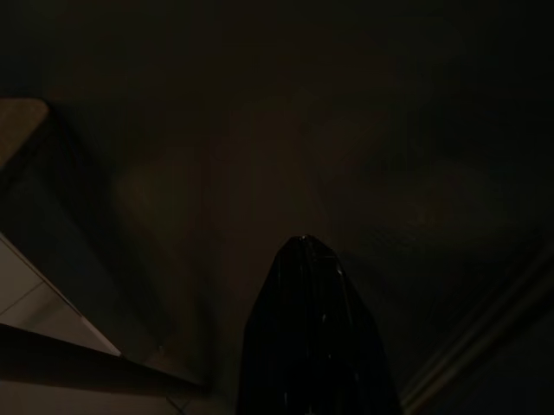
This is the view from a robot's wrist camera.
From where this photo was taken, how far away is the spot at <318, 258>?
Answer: 3.6 in
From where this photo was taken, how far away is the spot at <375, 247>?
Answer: 4.3 in
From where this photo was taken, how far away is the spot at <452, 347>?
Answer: 4.7 in
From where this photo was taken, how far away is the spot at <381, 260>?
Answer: 4.4 in
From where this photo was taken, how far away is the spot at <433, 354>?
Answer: 5.1 in
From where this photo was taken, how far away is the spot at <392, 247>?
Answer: 4.1 in
